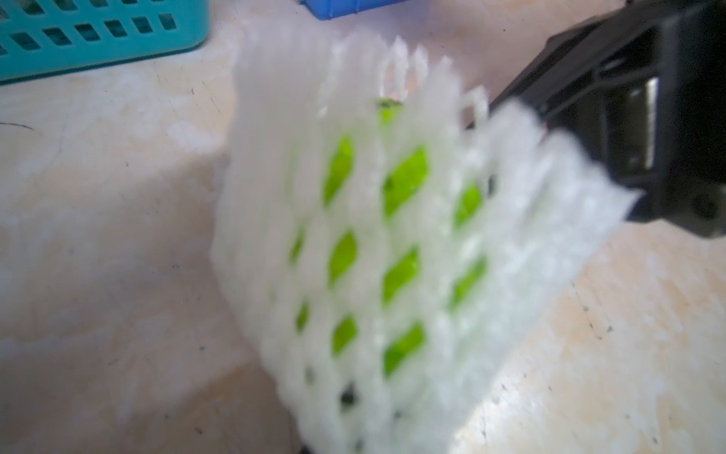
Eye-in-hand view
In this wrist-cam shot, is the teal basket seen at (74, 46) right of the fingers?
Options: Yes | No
No
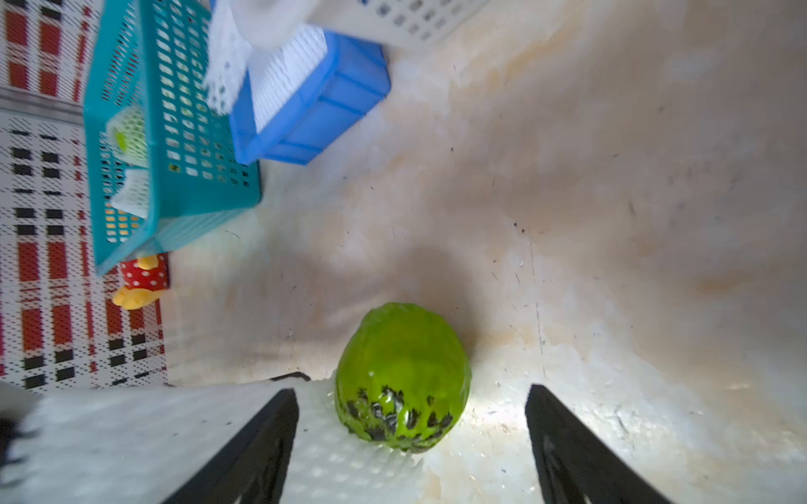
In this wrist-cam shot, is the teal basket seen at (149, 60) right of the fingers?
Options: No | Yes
No
